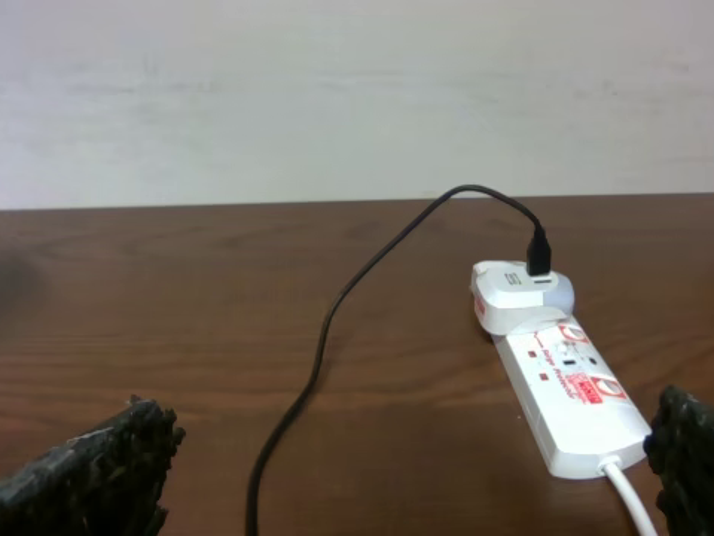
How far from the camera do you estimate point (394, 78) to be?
21.80 inches

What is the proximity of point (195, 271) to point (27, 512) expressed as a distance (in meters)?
0.434

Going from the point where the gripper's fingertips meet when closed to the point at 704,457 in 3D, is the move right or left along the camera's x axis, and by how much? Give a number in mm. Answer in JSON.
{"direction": "right", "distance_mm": 45}

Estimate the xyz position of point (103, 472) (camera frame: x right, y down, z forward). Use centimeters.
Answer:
(-4.0, 3.3, 8.0)

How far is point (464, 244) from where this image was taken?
50.9 cm

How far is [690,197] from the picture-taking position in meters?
0.598

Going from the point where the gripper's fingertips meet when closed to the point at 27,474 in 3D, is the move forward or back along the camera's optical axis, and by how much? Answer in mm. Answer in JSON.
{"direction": "back", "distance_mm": 24}

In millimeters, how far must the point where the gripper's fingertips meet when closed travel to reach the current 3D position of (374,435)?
220

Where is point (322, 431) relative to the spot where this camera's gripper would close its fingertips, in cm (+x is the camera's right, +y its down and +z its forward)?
(-2.9, 6.9, 21.4)

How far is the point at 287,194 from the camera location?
625 millimetres

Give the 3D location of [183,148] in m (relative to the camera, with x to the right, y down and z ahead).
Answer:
(-0.205, -0.143, 0.592)

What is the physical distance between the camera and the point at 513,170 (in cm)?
61.4

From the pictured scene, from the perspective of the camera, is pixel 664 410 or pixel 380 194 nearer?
pixel 664 410

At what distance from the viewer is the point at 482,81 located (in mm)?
556

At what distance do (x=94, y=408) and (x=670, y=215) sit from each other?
24.42 inches

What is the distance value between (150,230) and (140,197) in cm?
7.9

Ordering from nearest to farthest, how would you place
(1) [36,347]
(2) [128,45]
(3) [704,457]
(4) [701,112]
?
(3) [704,457] → (1) [36,347] → (2) [128,45] → (4) [701,112]

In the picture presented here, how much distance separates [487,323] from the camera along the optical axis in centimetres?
35.3

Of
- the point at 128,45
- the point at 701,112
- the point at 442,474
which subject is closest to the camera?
the point at 442,474

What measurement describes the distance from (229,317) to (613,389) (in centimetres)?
29.8

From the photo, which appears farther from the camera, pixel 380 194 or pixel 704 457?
pixel 380 194

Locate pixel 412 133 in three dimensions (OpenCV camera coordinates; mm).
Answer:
(70, -165, 587)

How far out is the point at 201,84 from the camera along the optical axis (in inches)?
21.86

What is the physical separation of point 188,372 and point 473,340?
216 mm

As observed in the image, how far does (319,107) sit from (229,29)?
0.402 ft

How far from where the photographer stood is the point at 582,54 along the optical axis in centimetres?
54.1

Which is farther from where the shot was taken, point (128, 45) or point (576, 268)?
point (128, 45)
